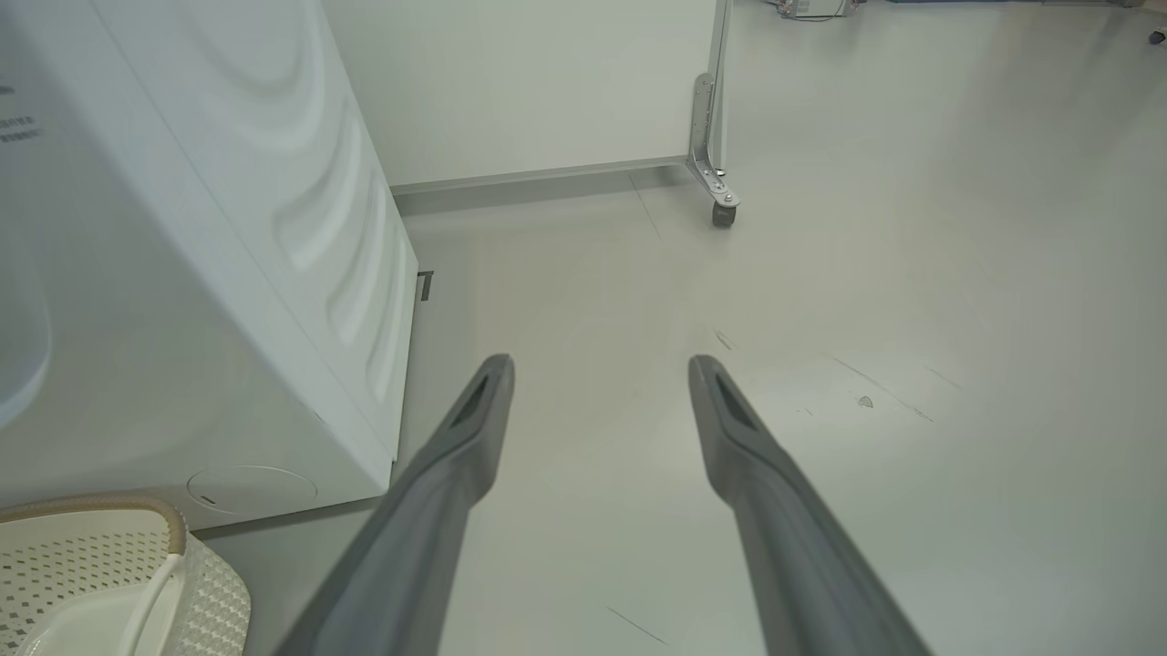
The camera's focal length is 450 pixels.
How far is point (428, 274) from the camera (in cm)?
86.5
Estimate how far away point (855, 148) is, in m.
1.128
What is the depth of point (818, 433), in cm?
57.1
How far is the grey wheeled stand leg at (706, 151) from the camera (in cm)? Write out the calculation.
Physical size: about 27.7 cm
Endpoints: (693, 90), (722, 227)
Size in the image = sqrt((722 - 693)^2 + (227 - 90)^2) = 140 px
Depth = focal length * physical size / size in the image = 450 * 27.7 / 140 = 89.0 cm
